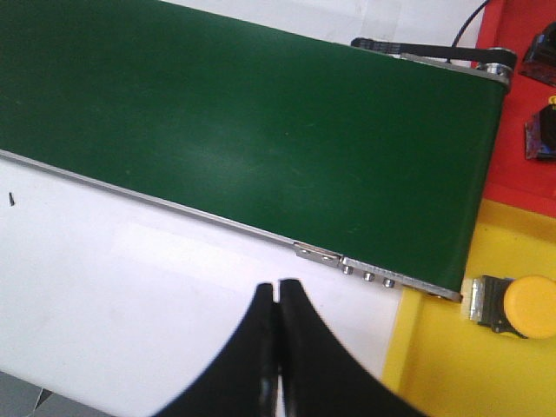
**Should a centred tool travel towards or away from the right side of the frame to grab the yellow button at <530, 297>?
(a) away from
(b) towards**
b

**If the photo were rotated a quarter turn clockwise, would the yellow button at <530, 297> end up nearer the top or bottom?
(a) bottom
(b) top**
a

